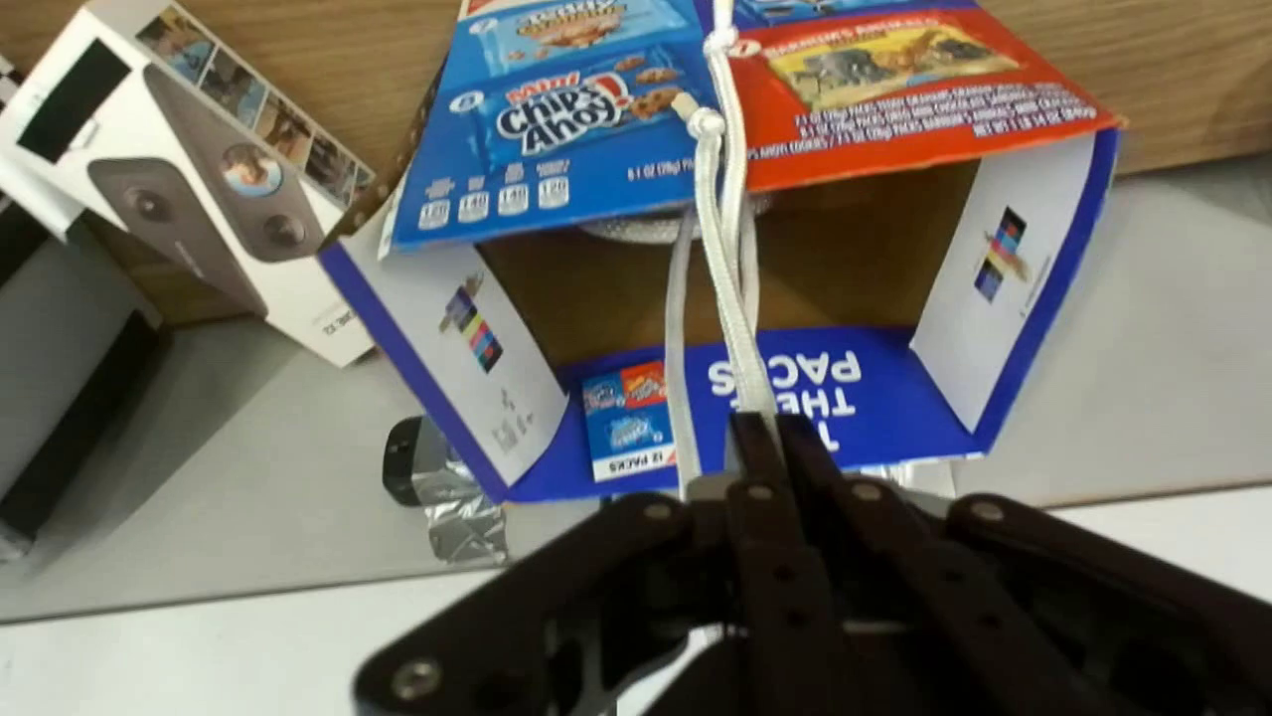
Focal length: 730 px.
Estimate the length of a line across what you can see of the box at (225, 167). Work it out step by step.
True size ≈ 12.4 cm
Endpoints: (168, 258), (275, 88)
Size in pixels = √((275 - 168)² + (258 - 88)²) = 201 px
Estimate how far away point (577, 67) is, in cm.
29.2
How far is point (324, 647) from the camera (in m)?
0.384
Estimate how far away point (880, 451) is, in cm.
31.6
